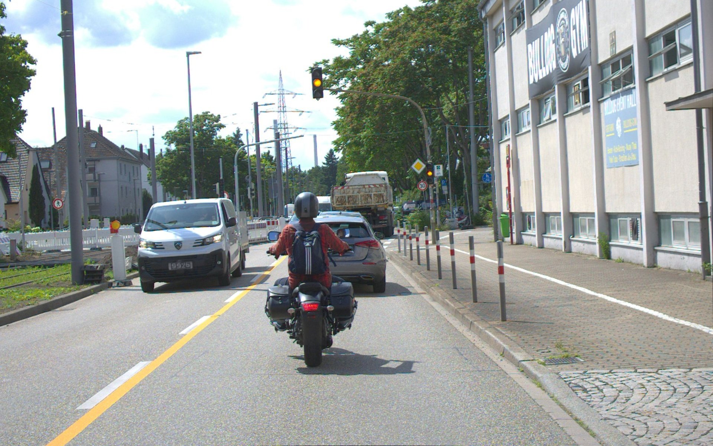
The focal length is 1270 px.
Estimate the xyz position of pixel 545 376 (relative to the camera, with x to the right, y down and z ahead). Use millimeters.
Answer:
(1614, 1326, 10743)

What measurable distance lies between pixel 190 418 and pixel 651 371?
3850 mm

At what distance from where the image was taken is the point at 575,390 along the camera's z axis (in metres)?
10.0

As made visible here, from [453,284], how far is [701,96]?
5.54m

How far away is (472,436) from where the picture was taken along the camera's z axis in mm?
8253

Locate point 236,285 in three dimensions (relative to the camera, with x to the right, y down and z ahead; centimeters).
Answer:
(-249, 142, 2698)

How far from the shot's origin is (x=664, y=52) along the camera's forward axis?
922 inches

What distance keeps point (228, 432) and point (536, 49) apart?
1208 inches

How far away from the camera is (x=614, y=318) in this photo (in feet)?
49.8

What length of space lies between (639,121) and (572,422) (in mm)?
16897

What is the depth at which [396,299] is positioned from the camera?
21.5 metres

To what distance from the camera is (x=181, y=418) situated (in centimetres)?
920

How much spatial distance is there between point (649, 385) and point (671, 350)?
1.96 metres

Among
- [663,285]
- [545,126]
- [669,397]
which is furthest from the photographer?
[545,126]

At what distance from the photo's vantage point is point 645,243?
25.4 meters

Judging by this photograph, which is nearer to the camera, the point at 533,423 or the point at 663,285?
the point at 533,423

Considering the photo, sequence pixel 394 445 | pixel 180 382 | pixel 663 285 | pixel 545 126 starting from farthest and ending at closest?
pixel 545 126 > pixel 663 285 > pixel 180 382 > pixel 394 445

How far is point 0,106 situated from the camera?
50720mm

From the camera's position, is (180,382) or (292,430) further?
(180,382)

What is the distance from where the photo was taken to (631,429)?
8.41m

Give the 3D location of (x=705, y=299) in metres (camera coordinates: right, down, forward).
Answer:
(4.61, 1.04, 16.66)

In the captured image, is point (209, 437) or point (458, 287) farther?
point (458, 287)

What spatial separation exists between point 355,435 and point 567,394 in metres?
2.16
